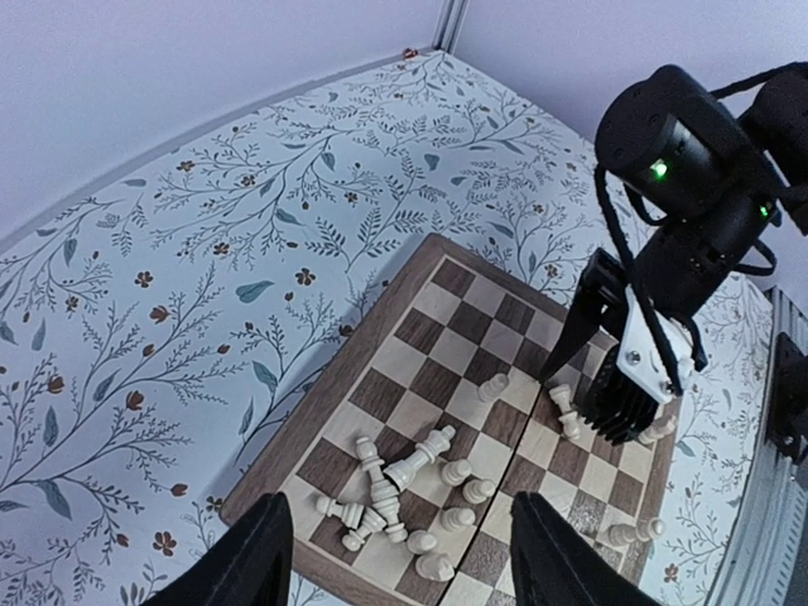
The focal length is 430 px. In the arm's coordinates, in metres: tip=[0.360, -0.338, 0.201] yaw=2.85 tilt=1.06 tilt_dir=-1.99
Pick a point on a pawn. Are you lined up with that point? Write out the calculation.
Pawn: at (458, 518)
Going straight down, the gripper lands at: (343, 538)
Error right in the picture: about 0.069 m
Error up in the picture: about 0.013 m
Picture right, in the arm's axes = (cos(yaw), sin(yaw)) = (cos(2.85), sin(2.85)) = (-0.958, 0.287)
Picture up, in the arm's axes = (-sin(yaw), cos(yaw)) = (-0.287, -0.958)
Move = error right * picture right + error up * picture up = 0.069 * (-0.958, 0.287) + 0.013 * (-0.287, -0.958) = (-0.070, 0.007) m
Target = tip + move = (0.360, -0.338) + (-0.070, 0.007) = (0.290, -0.331) m
Distance to move = sqrt((-0.070)^2 + 0.007^2) = 0.070 m
Lined up (within 0.02 m)? 0.070 >= 0.02, so no
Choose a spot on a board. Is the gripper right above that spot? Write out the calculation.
Board: at (456, 322)
Going straight down, the gripper lands at: (343, 538)
Error right in the picture: about 0.079 m
Error up in the picture: about 0.162 m
Picture right, in the arm's axes = (cos(yaw), sin(yaw)) = (cos(2.85), sin(2.85)) = (-0.958, 0.287)
Picture up, in the arm's axes = (-sin(yaw), cos(yaw)) = (-0.287, -0.958)
Move = error right * picture right + error up * picture up = 0.079 * (-0.958, 0.287) + 0.162 * (-0.287, -0.958) = (-0.122, -0.133) m
Target = tip + move = (0.360, -0.338) + (-0.122, -0.133) = (0.238, -0.471) m
Distance to move = sqrt((-0.122)^2 + (-0.133)^2) = 0.180 m
Lined up (within 0.02 m)? 0.180 >= 0.02, so no
